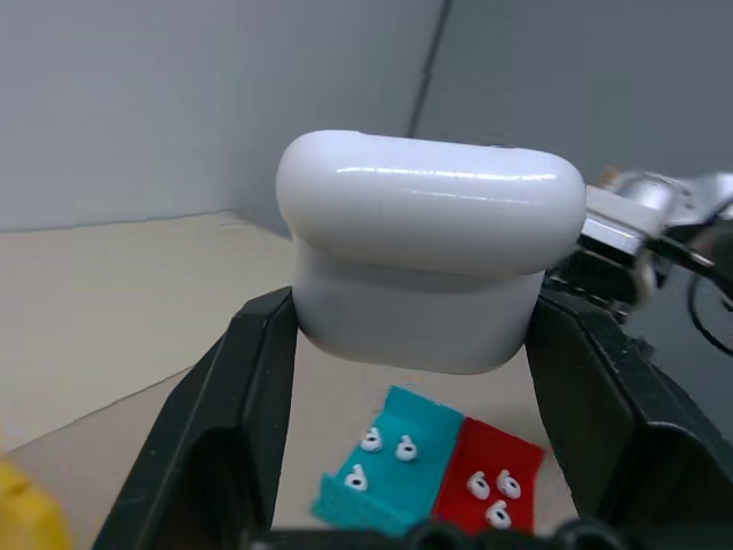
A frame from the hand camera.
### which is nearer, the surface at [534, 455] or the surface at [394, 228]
The surface at [394, 228] is nearer.

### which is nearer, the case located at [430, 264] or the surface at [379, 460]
The case located at [430, 264] is nearer.

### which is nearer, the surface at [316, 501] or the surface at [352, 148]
The surface at [352, 148] is nearer.

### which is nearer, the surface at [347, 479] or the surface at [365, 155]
The surface at [365, 155] is nearer.

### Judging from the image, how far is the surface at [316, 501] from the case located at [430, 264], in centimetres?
It's about 25.7 cm.

